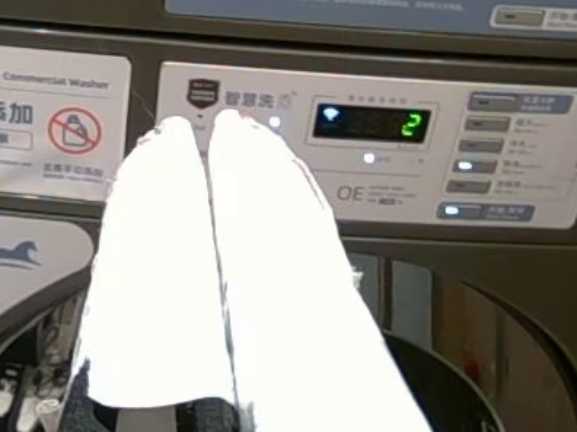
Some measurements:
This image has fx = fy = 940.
How far does the camera sit from the surface at (389,29) in inches? Reply in plain English.
Roughly 22.0 inches.
I want to know how far the surface at (484,320) is from the camera. [inches] Reply in plain English.
Around 28.2 inches.
If I'm looking through this camera, how far away is the surface at (111,19) in inches? Reply in plain English.
The surface at (111,19) sits about 21.1 inches away.
